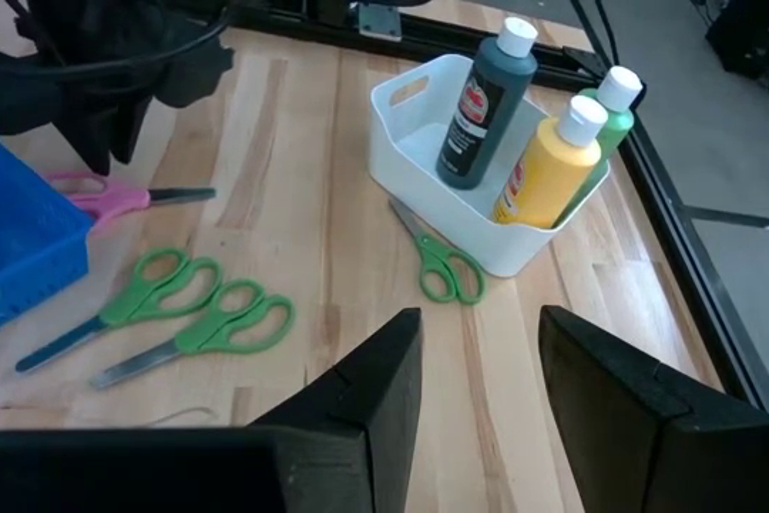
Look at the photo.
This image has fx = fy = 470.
left or right of the gripper, the white tub at (419, 143)? Answer: Left
How far forward along the gripper's axis does the white tub at (419, 143) sit relative to the gripper's fingertips? No need to be exact. Spell it out. Answer: Three hundred ninety-seven millimetres
